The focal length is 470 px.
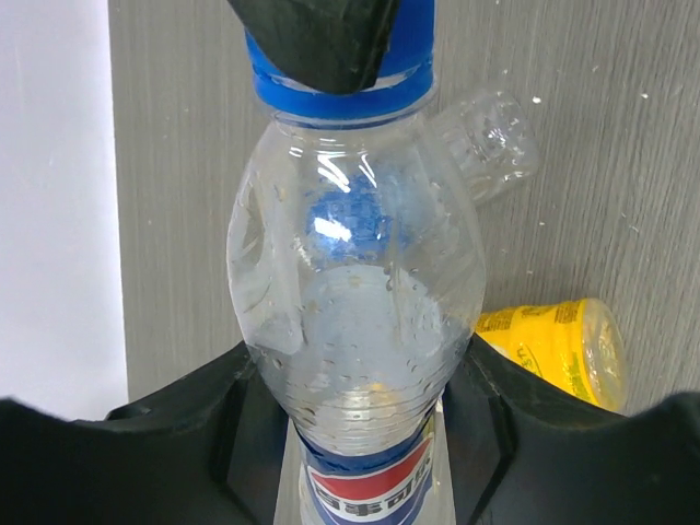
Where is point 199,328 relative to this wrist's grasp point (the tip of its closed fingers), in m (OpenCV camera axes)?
(-0.181, 0.059, 0.417)

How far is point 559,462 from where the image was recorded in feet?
0.17

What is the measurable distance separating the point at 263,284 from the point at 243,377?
1.9 cm

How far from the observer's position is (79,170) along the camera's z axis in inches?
23.65

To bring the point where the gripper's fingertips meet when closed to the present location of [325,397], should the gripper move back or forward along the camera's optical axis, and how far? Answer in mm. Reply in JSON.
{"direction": "back", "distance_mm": 54}

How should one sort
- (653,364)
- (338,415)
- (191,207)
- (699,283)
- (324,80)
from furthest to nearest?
(191,207), (653,364), (699,283), (338,415), (324,80)

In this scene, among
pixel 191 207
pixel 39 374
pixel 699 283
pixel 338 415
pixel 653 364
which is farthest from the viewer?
pixel 39 374

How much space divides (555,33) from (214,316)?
0.43 meters

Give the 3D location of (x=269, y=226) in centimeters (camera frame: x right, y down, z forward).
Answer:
(-1.4, -0.6, 8.6)

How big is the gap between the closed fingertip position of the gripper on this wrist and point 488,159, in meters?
0.16

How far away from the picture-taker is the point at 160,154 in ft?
1.81

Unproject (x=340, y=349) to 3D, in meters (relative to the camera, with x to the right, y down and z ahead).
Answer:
(-0.002, 0.016, 0.088)

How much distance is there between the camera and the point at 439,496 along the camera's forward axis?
403mm

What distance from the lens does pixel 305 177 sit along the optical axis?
0.08 meters

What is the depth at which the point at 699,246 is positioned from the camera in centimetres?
26.2

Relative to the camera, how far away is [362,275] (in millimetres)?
83

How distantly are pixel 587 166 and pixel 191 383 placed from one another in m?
0.28

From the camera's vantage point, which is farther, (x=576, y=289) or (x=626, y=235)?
(x=576, y=289)

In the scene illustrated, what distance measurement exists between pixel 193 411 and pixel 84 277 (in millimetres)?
651

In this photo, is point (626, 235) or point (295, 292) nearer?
point (295, 292)

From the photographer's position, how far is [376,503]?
123 mm

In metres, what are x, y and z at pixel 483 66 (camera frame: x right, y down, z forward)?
(0.092, -0.134, 0.318)

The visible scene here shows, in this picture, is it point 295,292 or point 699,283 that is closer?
point 295,292

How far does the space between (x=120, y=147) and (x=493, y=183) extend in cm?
49.5

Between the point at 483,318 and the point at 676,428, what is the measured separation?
0.29 metres

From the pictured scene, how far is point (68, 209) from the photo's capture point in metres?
0.60

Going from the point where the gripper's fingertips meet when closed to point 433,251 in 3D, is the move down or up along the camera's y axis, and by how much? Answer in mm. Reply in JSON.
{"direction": "up", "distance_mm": 21}
